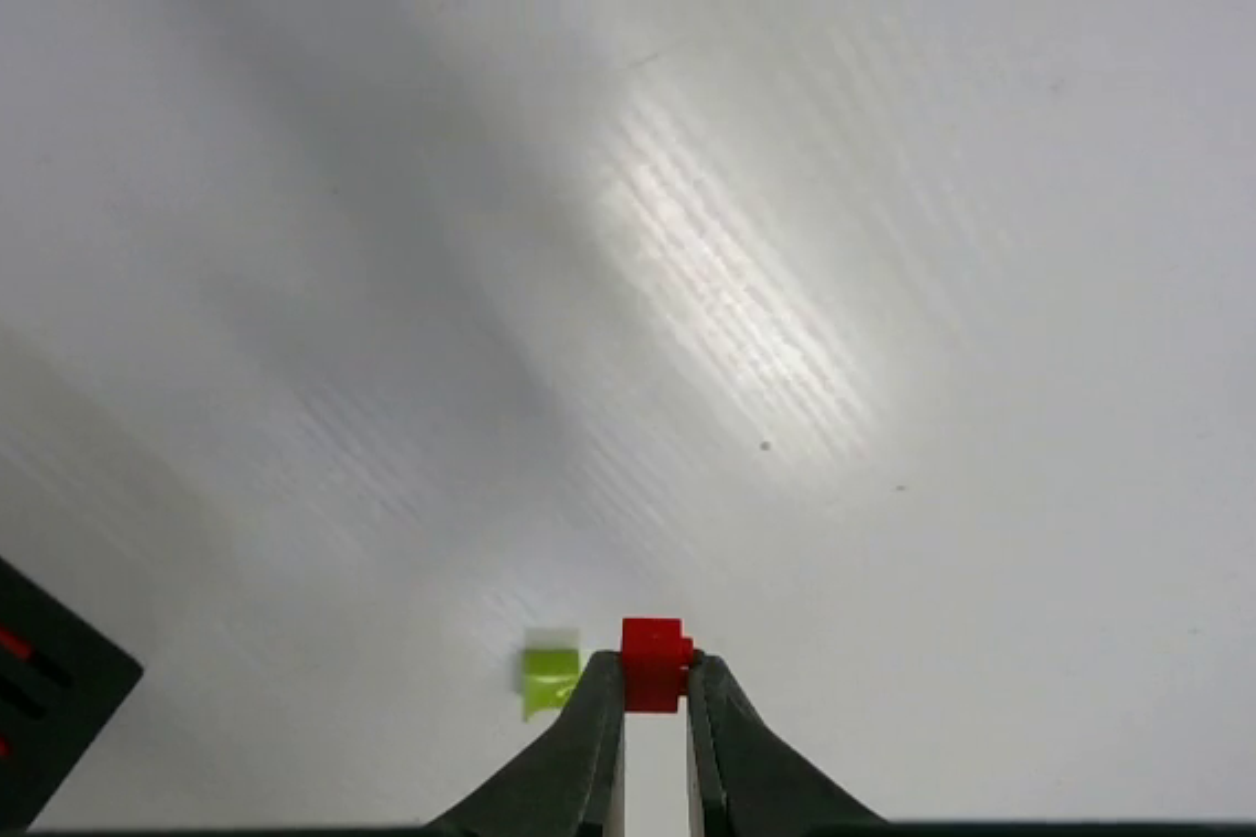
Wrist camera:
How wide is the tiny red studded plastic brick located at (x=654, y=652) where the fingers would close on it? No need to be exact.
=> 0.01 m
Could you estimate how far the tiny red studded plastic brick located at (x=654, y=652) is from the camera?
A) 0.14 m B) 0.23 m
=> A
